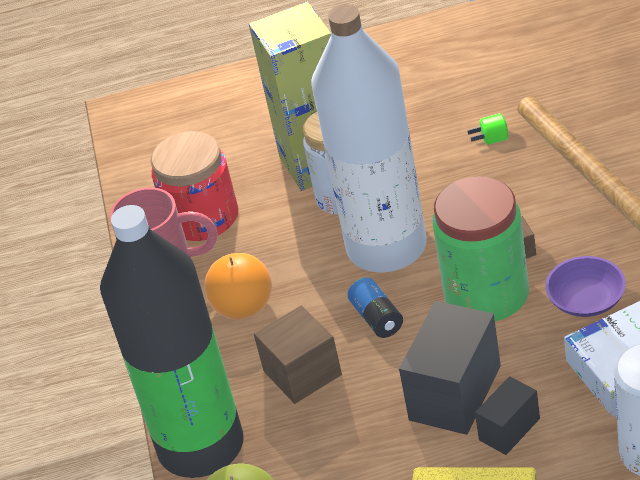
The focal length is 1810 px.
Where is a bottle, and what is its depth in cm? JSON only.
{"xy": [368, 147], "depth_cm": 179.8}
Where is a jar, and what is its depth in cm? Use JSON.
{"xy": [481, 246], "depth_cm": 176.4}
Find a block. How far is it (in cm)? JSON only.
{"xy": [298, 354], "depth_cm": 177.5}
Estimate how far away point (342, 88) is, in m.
1.758
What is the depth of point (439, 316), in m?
1.757
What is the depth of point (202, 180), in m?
1.940
